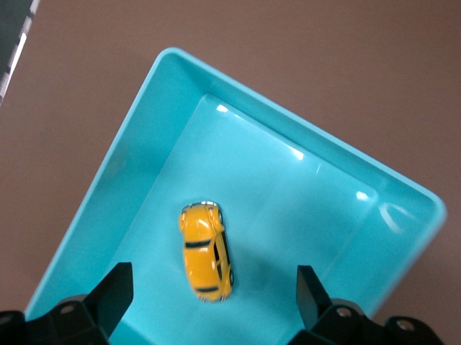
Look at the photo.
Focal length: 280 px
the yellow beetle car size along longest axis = 10.8cm
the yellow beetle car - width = 4.7cm
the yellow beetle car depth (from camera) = 29.0cm
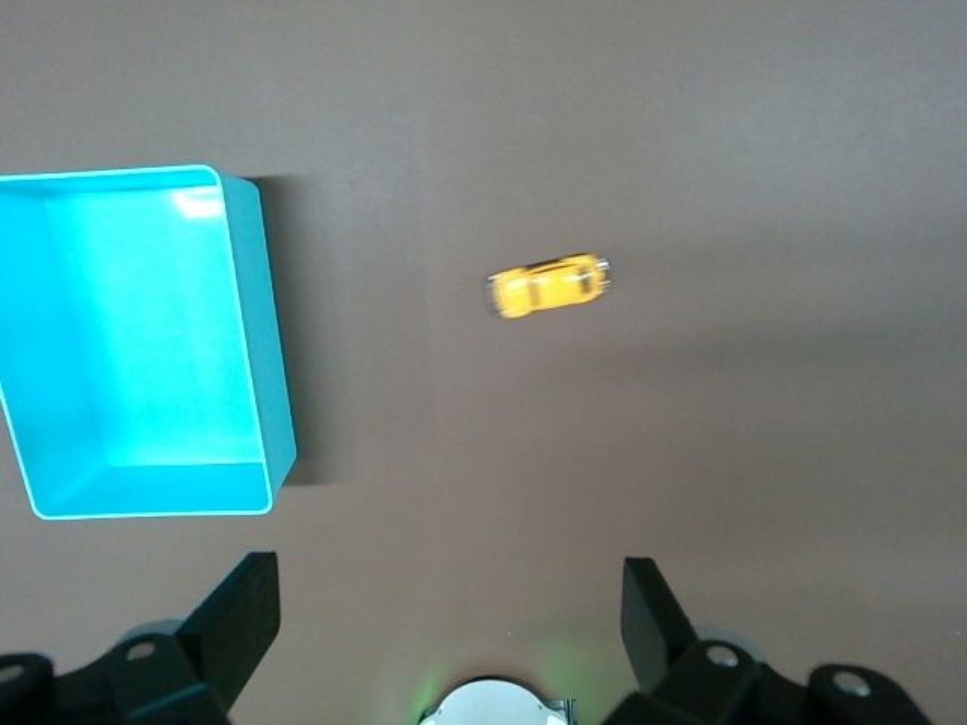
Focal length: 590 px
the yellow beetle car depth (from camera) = 57.9cm
